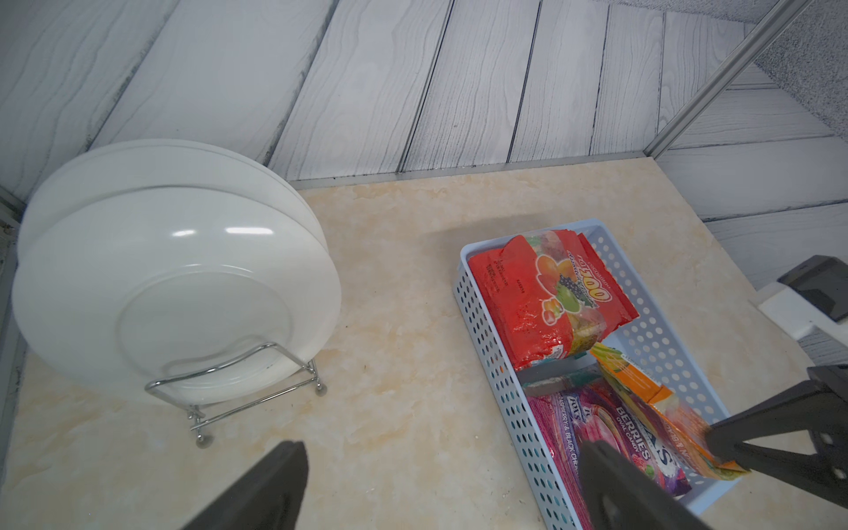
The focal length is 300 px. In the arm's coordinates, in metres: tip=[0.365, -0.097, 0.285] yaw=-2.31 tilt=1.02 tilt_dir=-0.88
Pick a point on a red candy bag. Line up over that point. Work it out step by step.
Red candy bag: pixel (554, 299)
Where the gripper would land: (379, 462)
Offset right in the image ≈ 0.172 m
Offset up in the image ≈ 0.144 m
Image right, in the arm's axes = (cos(yaw), sin(yaw)) = (cos(-2.31), sin(-2.31)) = (-0.674, -0.739)
Image up, in the arm's axes = (-sin(yaw), cos(yaw)) = (0.739, -0.674)
Move = offset right * image right + offset up * image up = 0.172 * (-0.674, -0.739) + 0.144 * (0.739, -0.674) = (-0.010, -0.224) m
New position = tip + move = (0.365, -0.097) + (-0.010, -0.224) = (0.355, -0.321) m
Distance to move = sqrt((-0.010)^2 + (-0.224)^2) = 0.224 m
Lined up before the move (within 0.02 m)? 0.224 >= 0.02, so no
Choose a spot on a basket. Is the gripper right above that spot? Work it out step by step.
Basket: pixel (646, 339)
Where the gripper would land: (379, 462)
Offset right in the image ≈ 0.358 m
Offset up in the image ≈ 0.141 m
Image right, in the arm's axes = (cos(yaw), sin(yaw)) = (cos(-2.31), sin(-2.31)) = (-0.674, -0.739)
Image up, in the arm's axes = (-sin(yaw), cos(yaw)) = (0.739, -0.674)
Move = offset right * image right + offset up * image up = 0.358 * (-0.674, -0.739) + 0.141 * (0.739, -0.674) = (-0.137, -0.360) m
New position = tip + move = (0.365, -0.097) + (-0.137, -0.360) = (0.228, -0.457) m
Distance to move = sqrt((-0.137)^2 + (-0.360)^2) = 0.385 m
Lined up (within 0.02 m)? 0.385 >= 0.02, so no
